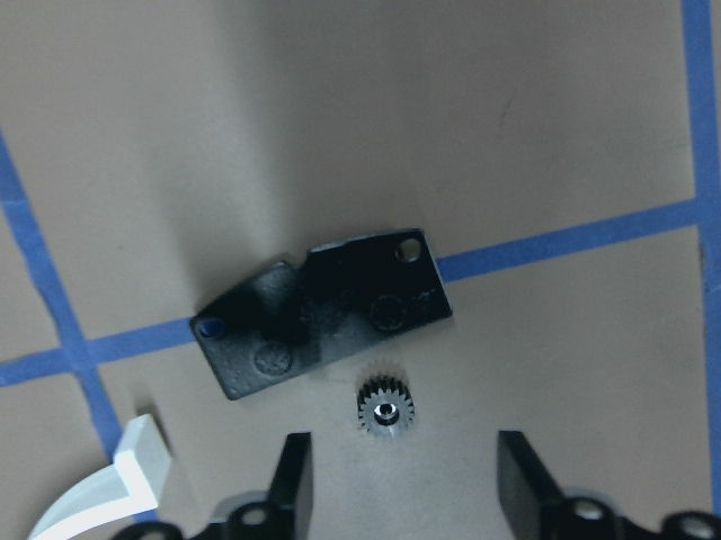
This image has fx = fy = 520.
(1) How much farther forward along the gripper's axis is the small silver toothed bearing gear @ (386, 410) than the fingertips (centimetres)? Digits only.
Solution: 4.1
